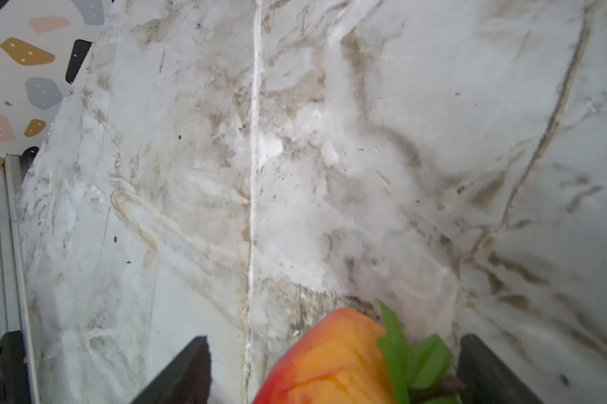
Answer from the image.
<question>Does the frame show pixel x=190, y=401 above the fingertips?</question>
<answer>No.</answer>
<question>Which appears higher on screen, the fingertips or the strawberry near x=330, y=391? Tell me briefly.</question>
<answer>The fingertips are higher in the picture.</answer>
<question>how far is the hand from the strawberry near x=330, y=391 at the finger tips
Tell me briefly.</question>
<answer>The strawberry near x=330, y=391 is located 1.2 cm from the end effector's fingertips.</answer>
